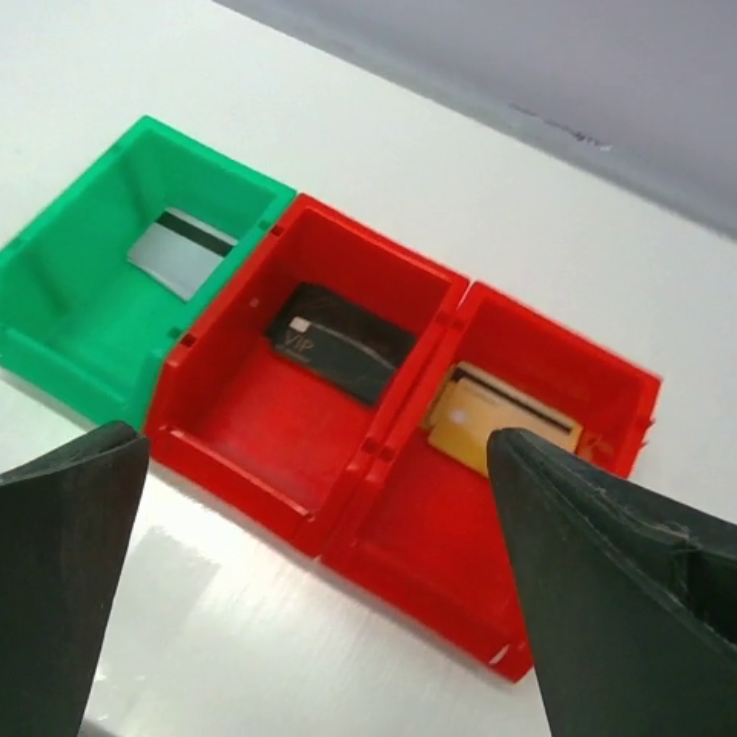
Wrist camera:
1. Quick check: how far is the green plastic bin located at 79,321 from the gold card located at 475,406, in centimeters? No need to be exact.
Approximately 27 cm
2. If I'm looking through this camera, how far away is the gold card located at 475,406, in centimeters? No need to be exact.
Approximately 39 cm
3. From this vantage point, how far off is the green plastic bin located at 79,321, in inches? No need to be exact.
Approximately 16 in
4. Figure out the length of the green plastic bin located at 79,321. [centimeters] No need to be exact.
Approximately 18 cm
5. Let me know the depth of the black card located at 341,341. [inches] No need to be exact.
Approximately 16 in
